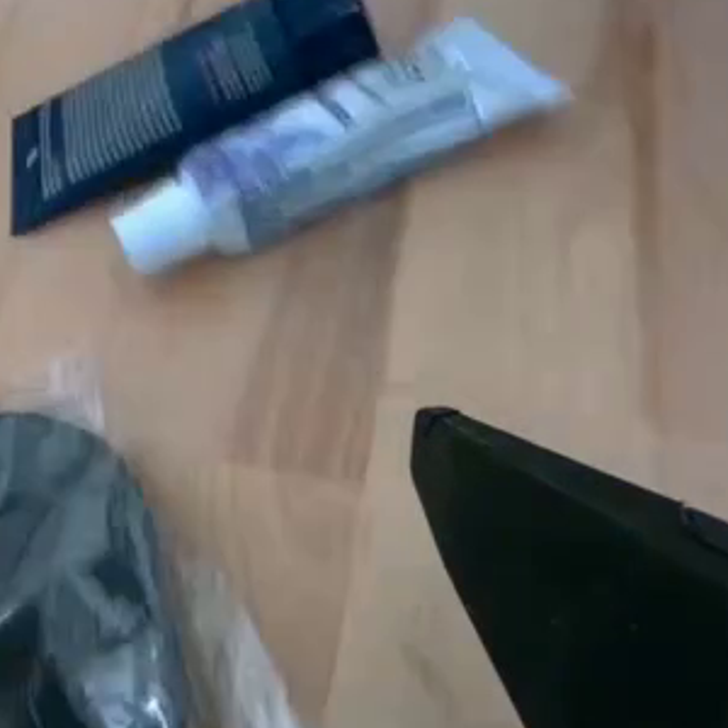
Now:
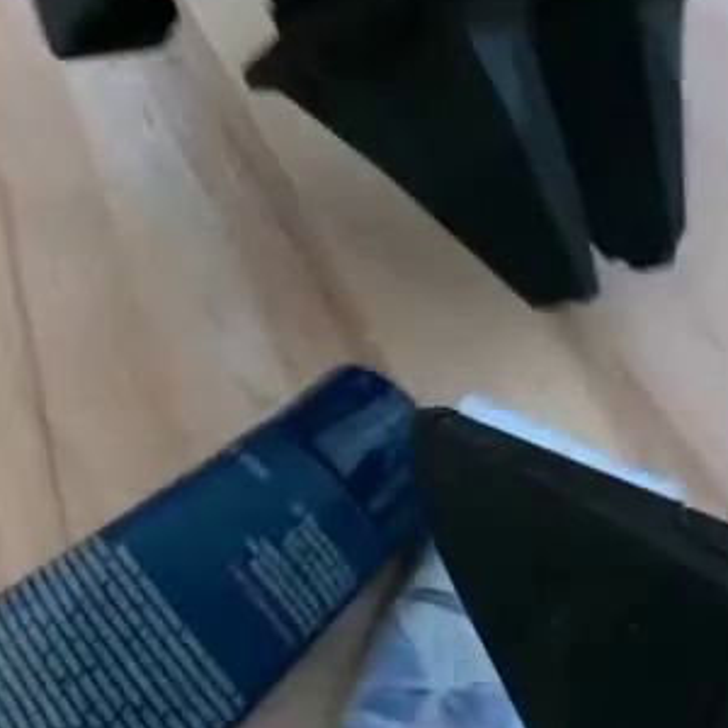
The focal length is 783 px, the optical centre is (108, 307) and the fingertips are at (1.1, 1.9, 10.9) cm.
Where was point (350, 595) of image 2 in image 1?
[265, 91]
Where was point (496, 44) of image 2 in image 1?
out of view
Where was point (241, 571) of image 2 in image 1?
[203, 59]
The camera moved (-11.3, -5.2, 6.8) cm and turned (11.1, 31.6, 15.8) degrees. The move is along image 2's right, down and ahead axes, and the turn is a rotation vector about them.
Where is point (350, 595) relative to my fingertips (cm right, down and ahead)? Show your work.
In image 1: (265, 91)
Lens distortion: small
With the camera's turn undone = (265, 91) rotated by (-11.1, -31.6, -15.8) degrees = (-222, 268)
Shift in x = -222 - 350 = -572 px
Pixels from centre = -222 - 108 = -330 px
Depth = (focal length * move right - pixels from centre * move ahead) / shift = (783 * (-11.3) - (-330) * 6.8) / (-572) = (-8847.9 - (-2244)) / (-572) = -6603.9 / (-572) = 11.5 cm
Right of the camera = (x - centre x) * depth / focal length = (350 - 108) * 11.5 / 783 = 3.6 cm
Down from the camera = (y - centre y) * depth / focal length = (595 - 307) * 11.5 / 783 = 4.2 cm
From the fingertips = (right, down, depth) - fingertips = (3.6, 4.2, 11.5) - (1.1, 1.9, 10.9) = (2.5, 2.3, 0.6) cm
If I closed now, would that point be between the fingertips? no
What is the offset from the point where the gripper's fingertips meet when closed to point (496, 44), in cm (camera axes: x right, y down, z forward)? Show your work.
In image 1: out of view, so can't triangulate
Estimated depth ~ 13.2 cm
Right of the camera = (x - centre x) * depth / focal length = (496 - 108) * 13.2 / 783 = 6.5 cm
Down from the camera = (y - centre y) * depth / focal length = (44 - 307) * 13.2 / 783 = -4.4 cm
From the fingertips = (right, down, depth) - fingertips = (6.5, -4.4, 13.2) - (1.1, 1.9, 10.9) = (5.4, -6.3, 2.3) cm
If I closed now, would that point be between the fingertips? no
